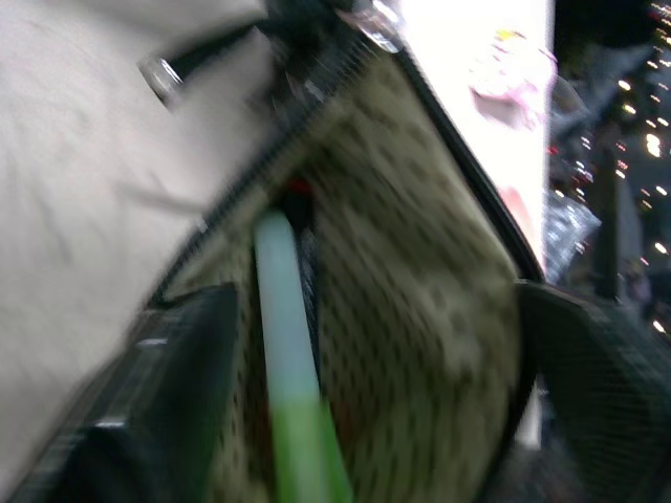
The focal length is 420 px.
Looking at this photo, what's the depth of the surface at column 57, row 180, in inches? 5.3 inches
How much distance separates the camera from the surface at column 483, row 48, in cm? 41.0 centimeters
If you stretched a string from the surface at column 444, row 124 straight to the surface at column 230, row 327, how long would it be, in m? 0.067 meters
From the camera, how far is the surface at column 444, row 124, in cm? 9.2 centimeters
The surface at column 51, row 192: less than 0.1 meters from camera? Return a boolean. False
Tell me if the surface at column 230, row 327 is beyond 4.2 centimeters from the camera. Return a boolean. True
